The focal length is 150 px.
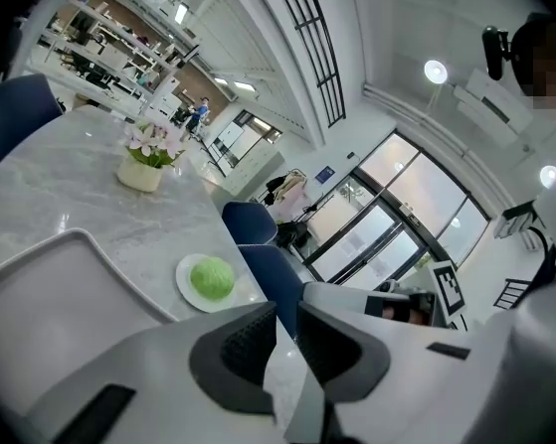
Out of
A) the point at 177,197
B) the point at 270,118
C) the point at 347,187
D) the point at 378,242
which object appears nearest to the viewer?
the point at 177,197

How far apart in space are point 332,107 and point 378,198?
2.573 meters

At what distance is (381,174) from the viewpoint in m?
3.139

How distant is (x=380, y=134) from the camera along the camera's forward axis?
3176mm

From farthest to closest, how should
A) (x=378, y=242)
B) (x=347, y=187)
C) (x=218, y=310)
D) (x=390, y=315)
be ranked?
(x=347, y=187) > (x=378, y=242) > (x=218, y=310) > (x=390, y=315)

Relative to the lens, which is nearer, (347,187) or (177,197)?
(177,197)

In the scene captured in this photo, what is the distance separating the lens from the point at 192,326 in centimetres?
6.2

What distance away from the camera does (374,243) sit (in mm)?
2945

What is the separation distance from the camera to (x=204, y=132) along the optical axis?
17.127 feet

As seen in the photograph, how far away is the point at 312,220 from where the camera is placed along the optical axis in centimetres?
358.1

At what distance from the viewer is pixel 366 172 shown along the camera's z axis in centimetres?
329.3

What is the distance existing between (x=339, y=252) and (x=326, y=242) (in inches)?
14.96

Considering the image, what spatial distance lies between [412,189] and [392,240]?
4.473ft

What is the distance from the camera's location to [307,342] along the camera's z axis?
0.278 feet

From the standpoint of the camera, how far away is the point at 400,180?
290.5 cm

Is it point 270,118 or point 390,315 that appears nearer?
point 390,315

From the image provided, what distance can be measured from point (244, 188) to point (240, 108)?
3.659 metres

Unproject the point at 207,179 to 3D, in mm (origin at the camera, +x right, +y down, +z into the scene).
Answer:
(-1761, -1074, 3513)

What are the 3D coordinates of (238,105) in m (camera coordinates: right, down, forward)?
(-1.603, -4.590, 5.026)

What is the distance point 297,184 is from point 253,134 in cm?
288.7

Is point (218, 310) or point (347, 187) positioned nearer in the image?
point (218, 310)

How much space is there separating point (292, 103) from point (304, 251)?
3.374 meters

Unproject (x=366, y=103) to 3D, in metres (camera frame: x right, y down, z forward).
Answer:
(2.573, -3.588, 3.393)
